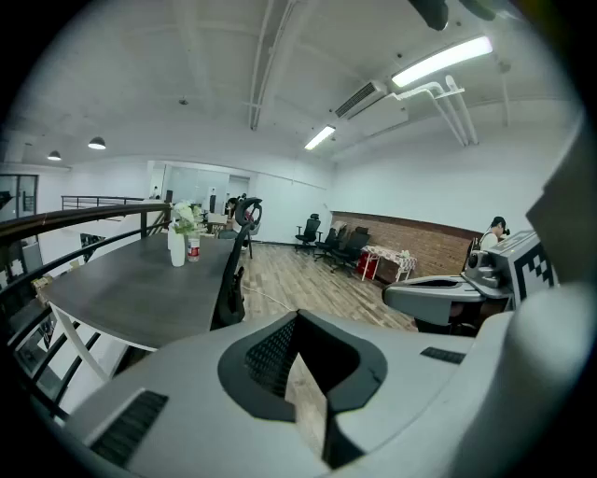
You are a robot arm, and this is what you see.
Question: Check whether the distance from the camera to point x=263, y=190 exceeds 6.5 meters. Return a boolean.
Answer: false

Question: Identify whichever of point x=342, y=297 and point x=257, y=269 lies farther from the camera.
Answer: point x=257, y=269

Question: Estimate how far from the lens point x=308, y=191 is. Give it in m.
Answer: 4.40

Question: Is point x=357, y=307 farther from the camera than point x=364, y=234? Return a boolean.
Answer: false

Question: At what distance from the camera does point x=369, y=143 appear (m)?
Answer: 2.83

Question: Please give distance of point x=364, y=234 from point x=369, y=143. Give it in m.
Answer: 2.26

Question: Could you work out the distance between point x=263, y=190 and point x=357, y=307 (m)?
Answer: 3.76

